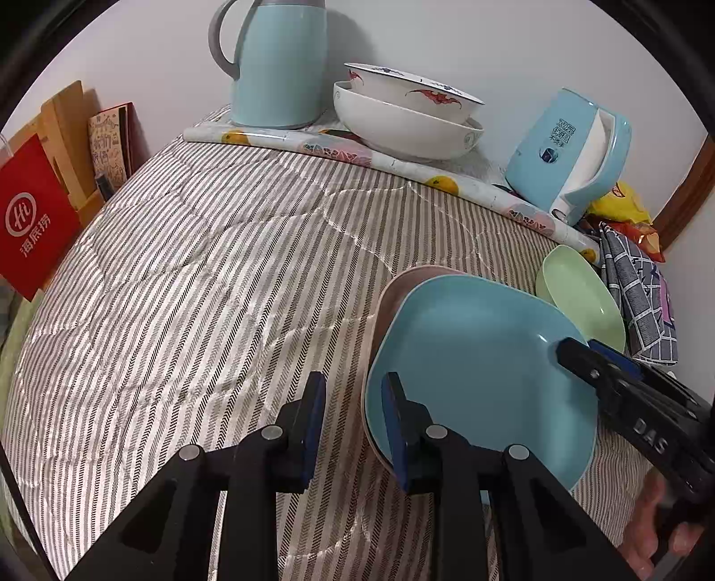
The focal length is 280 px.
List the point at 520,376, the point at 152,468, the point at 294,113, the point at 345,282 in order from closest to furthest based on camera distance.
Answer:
the point at 152,468, the point at 520,376, the point at 345,282, the point at 294,113

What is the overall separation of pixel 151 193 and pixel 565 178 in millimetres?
496

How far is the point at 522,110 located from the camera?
299 millimetres

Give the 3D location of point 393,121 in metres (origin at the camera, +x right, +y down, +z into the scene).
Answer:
(0.040, -0.188, 0.225)

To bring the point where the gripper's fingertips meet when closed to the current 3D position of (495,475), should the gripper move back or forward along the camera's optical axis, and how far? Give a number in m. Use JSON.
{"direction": "back", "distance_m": 0.070}

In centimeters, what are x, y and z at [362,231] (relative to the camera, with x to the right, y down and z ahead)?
(0.8, -6.7, 22.5)

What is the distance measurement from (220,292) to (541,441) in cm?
23.5

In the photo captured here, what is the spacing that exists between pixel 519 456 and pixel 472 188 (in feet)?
0.943

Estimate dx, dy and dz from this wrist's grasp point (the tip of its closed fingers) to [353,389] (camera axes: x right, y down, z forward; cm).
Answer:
(0.1, 1.2, 2.8)

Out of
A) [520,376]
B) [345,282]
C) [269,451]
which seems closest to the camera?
[269,451]

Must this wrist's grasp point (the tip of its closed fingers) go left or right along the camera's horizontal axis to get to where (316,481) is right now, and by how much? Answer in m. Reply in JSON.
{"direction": "left", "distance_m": 0.019}

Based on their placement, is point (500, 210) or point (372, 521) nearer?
point (372, 521)

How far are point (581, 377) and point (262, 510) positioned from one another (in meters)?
0.178

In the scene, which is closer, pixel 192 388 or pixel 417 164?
pixel 192 388

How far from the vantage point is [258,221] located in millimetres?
213

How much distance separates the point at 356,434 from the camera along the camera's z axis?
145 mm

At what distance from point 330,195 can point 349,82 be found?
170 millimetres

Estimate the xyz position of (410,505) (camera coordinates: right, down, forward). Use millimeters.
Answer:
(33, 112, 126)

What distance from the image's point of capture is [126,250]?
0.572 feet

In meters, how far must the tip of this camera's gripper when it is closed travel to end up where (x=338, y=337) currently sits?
0.048

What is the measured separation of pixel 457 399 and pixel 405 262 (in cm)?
11.7

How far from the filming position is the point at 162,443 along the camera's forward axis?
118 millimetres

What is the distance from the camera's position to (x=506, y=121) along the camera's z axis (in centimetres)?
32.7

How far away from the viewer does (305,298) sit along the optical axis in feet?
0.605

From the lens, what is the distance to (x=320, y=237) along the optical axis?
0.702 ft

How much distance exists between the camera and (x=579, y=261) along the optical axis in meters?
0.249
